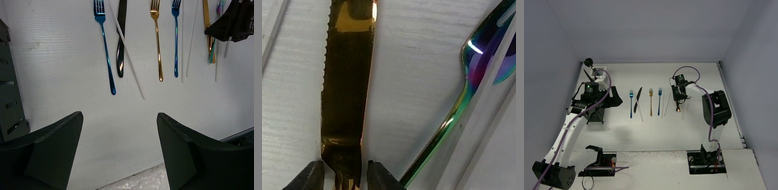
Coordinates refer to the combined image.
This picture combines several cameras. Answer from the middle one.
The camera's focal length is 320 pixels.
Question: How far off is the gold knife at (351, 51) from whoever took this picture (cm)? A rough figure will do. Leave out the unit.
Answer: 13

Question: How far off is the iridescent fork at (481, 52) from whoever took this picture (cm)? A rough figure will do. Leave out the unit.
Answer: 13

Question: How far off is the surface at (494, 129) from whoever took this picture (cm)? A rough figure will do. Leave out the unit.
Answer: 15

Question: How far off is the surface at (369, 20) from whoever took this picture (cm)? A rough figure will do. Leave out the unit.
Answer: 13

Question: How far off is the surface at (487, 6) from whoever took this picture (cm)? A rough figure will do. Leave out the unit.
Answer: 13

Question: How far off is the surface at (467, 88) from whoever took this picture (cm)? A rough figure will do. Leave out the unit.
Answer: 14

